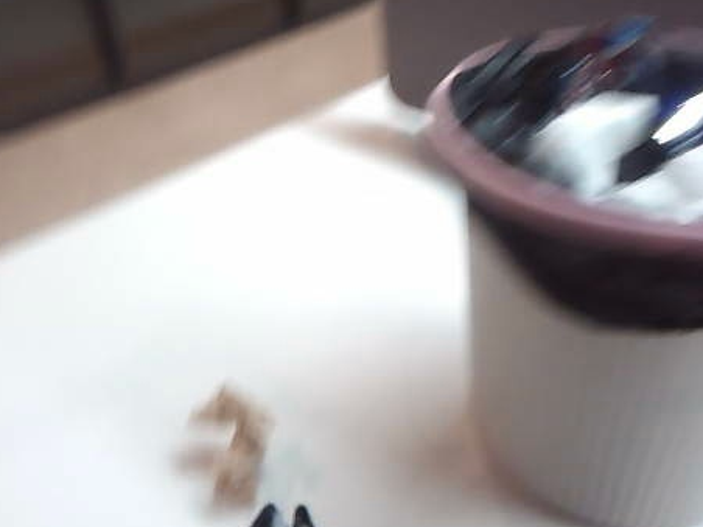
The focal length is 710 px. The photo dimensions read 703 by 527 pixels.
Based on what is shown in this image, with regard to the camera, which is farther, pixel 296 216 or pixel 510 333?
pixel 296 216

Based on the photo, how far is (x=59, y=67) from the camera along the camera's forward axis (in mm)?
2864

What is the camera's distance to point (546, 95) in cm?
45.0

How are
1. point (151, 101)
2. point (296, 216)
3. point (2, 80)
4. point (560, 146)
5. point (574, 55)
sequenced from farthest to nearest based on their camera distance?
point (151, 101) → point (2, 80) → point (296, 216) → point (574, 55) → point (560, 146)

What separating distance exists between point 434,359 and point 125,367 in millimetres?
262

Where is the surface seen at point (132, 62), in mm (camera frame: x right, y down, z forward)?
(-964, -886, 3093)

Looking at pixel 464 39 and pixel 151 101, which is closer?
pixel 464 39

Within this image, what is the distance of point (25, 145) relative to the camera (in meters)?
2.719

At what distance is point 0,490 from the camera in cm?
51.0

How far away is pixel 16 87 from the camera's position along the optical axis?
276.4cm

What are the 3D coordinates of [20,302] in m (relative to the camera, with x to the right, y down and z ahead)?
(-0.318, 0.037, 0.684)

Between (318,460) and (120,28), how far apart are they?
289.4 centimetres

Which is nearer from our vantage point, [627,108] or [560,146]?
[560,146]

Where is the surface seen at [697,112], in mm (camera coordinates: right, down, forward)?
(184, -80, 377)

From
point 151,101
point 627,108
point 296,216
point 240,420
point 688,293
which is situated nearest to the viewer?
point 688,293

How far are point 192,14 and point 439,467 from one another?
3110 mm

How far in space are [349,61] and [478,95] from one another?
2.980m

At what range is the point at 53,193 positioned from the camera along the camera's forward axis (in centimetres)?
241.1

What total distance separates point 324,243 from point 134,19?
2.663m

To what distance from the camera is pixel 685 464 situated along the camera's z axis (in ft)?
1.349

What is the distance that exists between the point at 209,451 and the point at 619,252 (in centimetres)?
34.5

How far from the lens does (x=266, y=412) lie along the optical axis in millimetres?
555

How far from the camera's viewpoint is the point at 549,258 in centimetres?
33.1
